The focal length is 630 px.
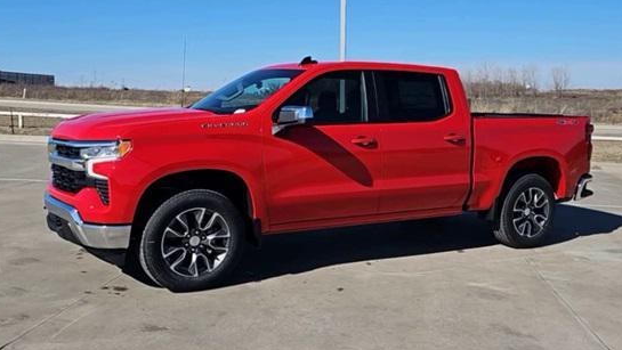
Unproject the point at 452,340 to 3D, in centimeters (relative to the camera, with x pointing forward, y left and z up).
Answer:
(436, -98, -114)

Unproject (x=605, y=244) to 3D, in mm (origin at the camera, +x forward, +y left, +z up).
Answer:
(7393, -3456, -817)

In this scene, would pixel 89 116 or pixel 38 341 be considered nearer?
pixel 38 341

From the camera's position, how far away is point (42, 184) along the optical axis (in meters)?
10.9

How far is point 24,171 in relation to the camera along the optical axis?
12.4 meters

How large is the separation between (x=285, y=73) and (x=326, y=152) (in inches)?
36.4

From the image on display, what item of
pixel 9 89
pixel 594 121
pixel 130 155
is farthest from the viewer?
pixel 9 89

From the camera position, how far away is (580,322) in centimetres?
478

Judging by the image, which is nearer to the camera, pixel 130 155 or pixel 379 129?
pixel 130 155

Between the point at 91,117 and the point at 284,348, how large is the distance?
9.22 feet

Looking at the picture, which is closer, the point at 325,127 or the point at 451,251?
the point at 325,127

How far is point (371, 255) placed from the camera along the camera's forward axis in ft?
21.8

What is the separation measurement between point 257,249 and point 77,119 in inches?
89.9

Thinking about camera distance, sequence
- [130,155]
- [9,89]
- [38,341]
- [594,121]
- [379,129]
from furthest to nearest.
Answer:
[9,89] > [594,121] > [379,129] > [130,155] > [38,341]

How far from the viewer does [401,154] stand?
19.9ft

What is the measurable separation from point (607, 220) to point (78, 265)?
7033mm

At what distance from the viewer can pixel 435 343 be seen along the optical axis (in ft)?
14.1

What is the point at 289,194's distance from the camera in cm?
559

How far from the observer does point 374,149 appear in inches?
233

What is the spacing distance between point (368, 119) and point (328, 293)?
170 cm

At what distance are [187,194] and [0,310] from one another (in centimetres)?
164

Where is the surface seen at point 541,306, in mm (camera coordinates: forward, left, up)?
(5121, -1873, -1066)

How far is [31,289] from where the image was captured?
208 inches
